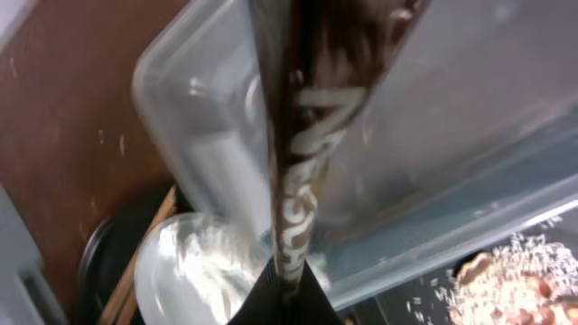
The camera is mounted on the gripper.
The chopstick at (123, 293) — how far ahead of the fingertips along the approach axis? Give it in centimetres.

18 cm

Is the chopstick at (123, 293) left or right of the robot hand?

Left

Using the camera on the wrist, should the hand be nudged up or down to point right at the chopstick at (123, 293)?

Down

